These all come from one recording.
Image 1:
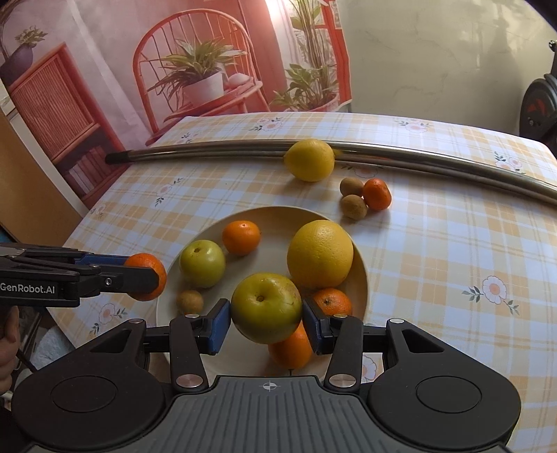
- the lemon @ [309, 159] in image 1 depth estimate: 296 millimeters
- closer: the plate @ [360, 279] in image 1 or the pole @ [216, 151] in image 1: the plate
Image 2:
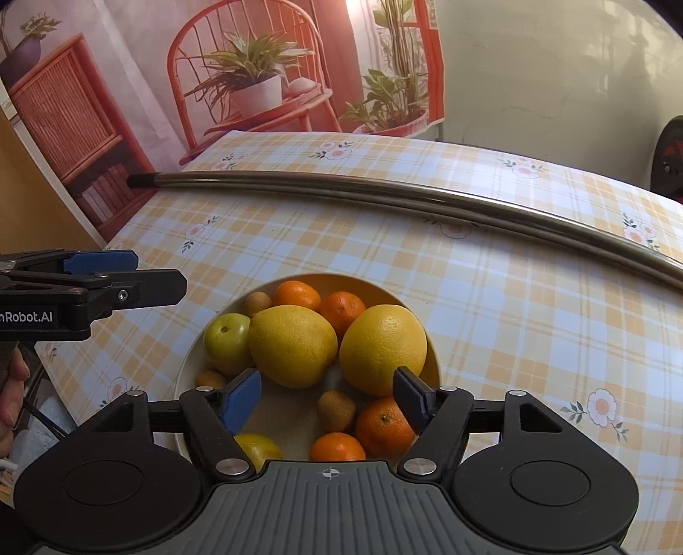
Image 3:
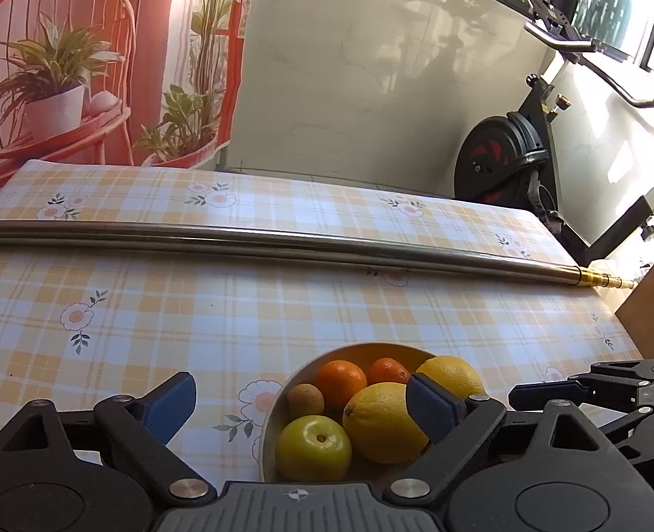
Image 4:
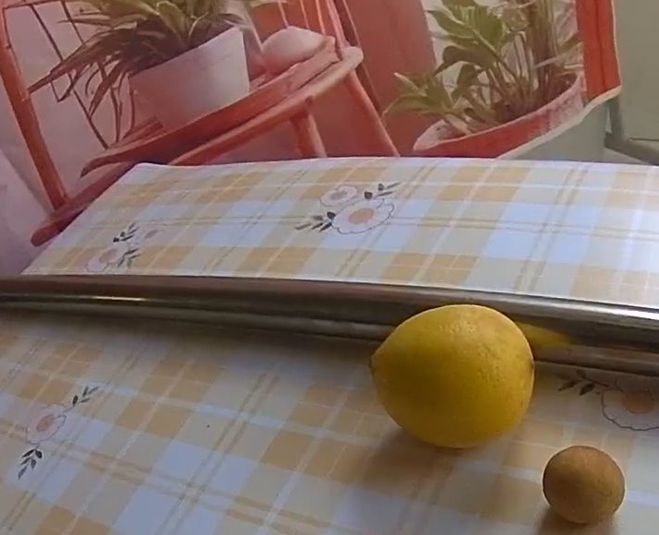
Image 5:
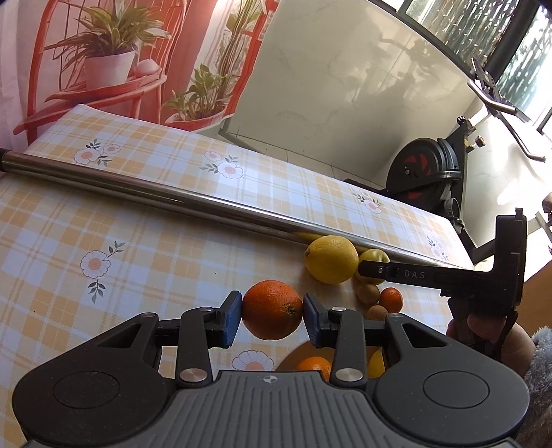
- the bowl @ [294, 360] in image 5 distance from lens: 200 millimeters
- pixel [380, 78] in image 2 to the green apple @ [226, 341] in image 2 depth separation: 594 millimeters
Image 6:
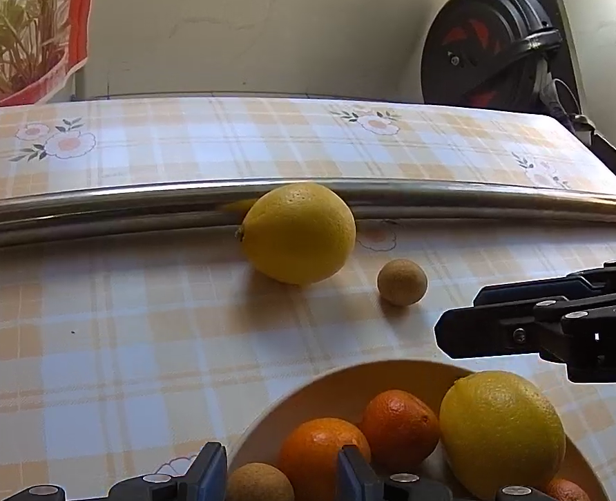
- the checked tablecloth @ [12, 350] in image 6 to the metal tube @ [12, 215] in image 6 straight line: 79 millimeters
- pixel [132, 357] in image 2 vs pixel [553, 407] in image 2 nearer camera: pixel [553, 407] in image 2
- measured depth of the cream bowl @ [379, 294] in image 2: 240 millimeters
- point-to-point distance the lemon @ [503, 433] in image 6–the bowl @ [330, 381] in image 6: 78 millimeters
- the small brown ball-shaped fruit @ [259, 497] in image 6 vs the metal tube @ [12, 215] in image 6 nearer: the small brown ball-shaped fruit
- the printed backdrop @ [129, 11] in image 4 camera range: 713 millimeters
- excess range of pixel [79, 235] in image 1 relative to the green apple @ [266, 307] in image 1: 287 millimeters
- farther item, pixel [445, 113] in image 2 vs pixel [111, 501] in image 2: pixel [445, 113] in image 2
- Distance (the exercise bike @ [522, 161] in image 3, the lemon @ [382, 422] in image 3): 1188 millimeters
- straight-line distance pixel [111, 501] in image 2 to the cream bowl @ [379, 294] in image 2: 220 millimeters
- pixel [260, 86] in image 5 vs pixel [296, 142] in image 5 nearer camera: pixel [260, 86] in image 5
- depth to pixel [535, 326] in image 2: 219 millimeters
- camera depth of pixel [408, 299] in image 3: 387 millimeters
